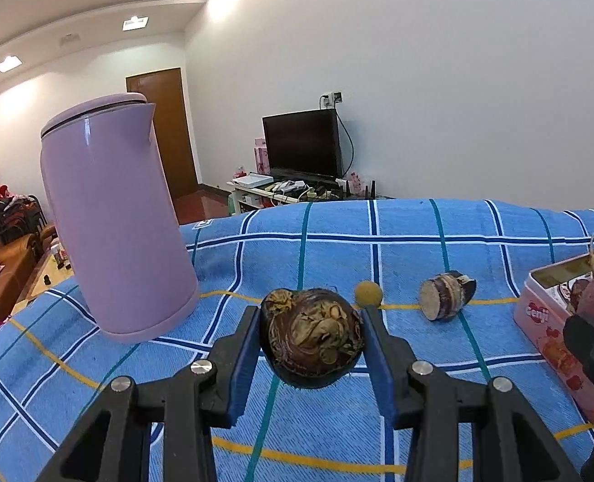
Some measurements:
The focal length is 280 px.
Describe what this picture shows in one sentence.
A black gripper holds a dark brown, rough round object above a blue striped cloth, with a tall lilac kettle on the left, a pink box on the right and a television in the background.

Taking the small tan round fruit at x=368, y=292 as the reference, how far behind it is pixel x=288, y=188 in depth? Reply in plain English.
Subtracting the depth of the small tan round fruit at x=368, y=292 from that of pixel x=288, y=188 gives 1.648 m.

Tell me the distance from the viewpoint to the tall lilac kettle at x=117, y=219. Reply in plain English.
Measured from the camera, the tall lilac kettle at x=117, y=219 is 0.202 m away.

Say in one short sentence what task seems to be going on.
The gripper seems to be picking up or moving a dark brown round object over the cloth.

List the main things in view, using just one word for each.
gripper, kettle, cloth, box, ball, television, door, wall

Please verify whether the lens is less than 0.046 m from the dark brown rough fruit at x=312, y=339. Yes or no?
No.

